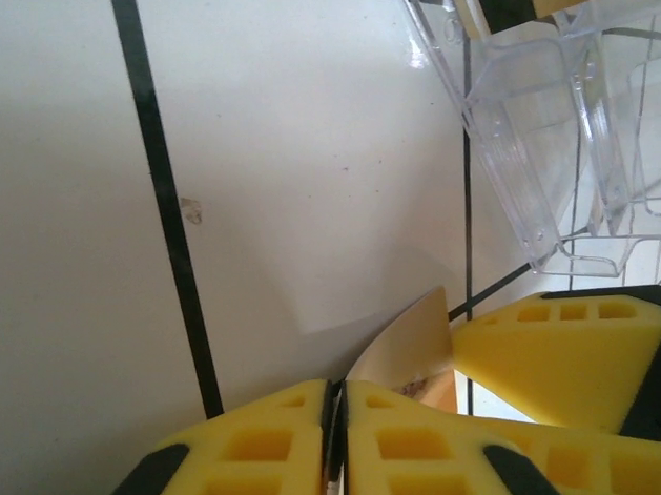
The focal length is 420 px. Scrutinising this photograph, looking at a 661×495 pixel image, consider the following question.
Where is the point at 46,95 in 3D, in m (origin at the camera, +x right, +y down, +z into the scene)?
(-0.042, -0.023, 0.061)

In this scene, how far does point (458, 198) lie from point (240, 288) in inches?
3.25

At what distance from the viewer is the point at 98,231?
0.225ft

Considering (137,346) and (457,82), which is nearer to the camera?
(137,346)

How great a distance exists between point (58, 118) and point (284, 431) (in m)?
0.061

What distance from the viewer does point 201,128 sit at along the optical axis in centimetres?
7.7

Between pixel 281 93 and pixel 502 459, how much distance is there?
3.06 inches

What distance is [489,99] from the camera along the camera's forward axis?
0.450 ft

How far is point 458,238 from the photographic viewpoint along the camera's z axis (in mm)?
141

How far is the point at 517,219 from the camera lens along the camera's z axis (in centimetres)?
16.6

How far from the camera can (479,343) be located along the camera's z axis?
0.458ft

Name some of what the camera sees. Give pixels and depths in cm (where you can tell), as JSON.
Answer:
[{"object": "card", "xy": [411, 346], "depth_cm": 12.7}, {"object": "clear plastic box", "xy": [549, 130]}]

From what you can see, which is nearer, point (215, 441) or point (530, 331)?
point (215, 441)

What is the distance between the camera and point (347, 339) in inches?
4.42

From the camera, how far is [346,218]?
10.5 centimetres

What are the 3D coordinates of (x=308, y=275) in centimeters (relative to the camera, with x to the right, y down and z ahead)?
(-0.5, 0.7, 10.0)

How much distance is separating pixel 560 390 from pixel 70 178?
0.474 ft

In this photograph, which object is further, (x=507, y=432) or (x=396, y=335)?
(x=396, y=335)
